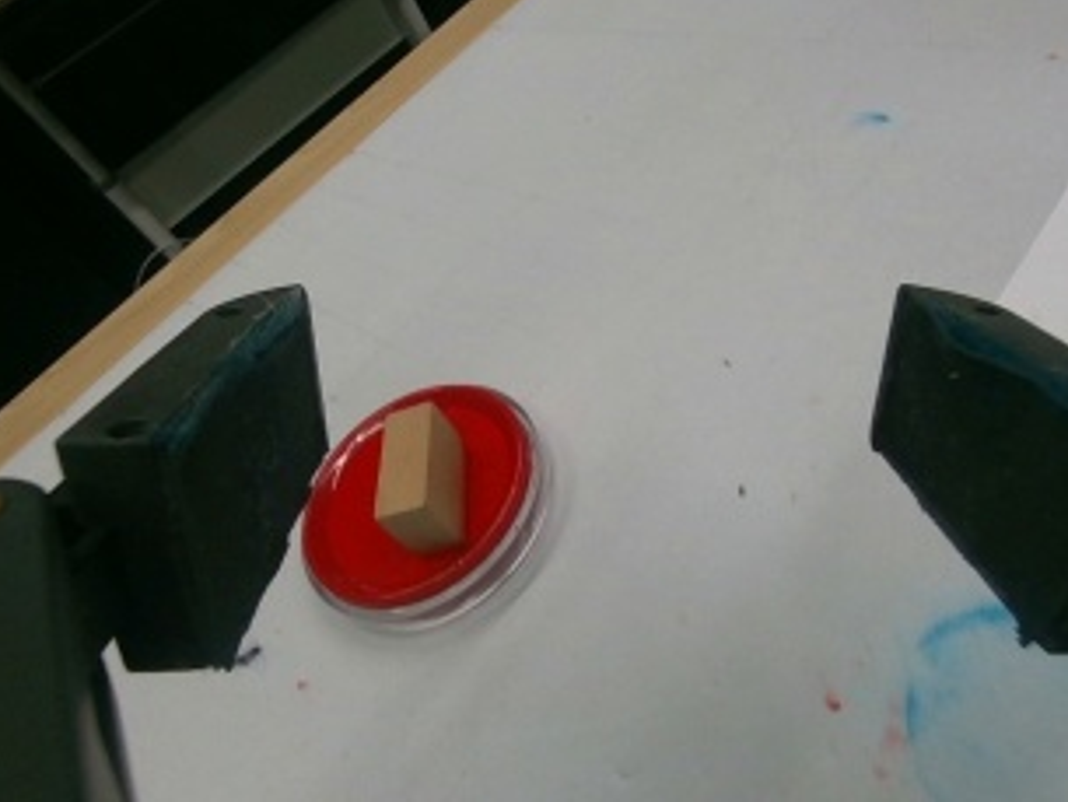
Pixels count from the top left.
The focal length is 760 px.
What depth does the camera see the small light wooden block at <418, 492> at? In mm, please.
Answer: about 196 mm
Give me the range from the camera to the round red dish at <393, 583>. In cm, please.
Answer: about 20.9 cm
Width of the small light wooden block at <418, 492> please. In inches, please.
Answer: about 0.9 in
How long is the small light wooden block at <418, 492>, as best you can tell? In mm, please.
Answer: about 40 mm
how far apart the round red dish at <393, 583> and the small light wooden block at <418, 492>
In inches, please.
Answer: about 1.2 in
